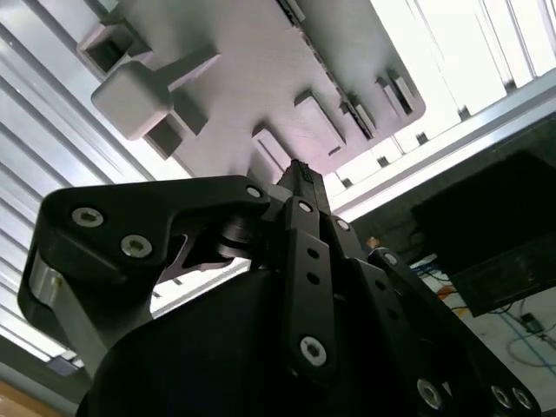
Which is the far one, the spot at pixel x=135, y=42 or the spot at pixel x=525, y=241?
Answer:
Farther: the spot at pixel x=525, y=241
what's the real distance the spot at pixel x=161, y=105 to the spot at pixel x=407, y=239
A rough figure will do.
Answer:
My estimate is 54 in.
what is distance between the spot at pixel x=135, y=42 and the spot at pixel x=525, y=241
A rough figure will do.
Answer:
The distance is about 40 in.
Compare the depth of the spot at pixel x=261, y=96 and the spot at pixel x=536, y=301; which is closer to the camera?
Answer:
That would be the spot at pixel x=261, y=96.
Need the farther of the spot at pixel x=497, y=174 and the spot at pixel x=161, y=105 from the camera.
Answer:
That would be the spot at pixel x=497, y=174.
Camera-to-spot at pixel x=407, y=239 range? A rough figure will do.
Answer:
Somewhere near 55 in.
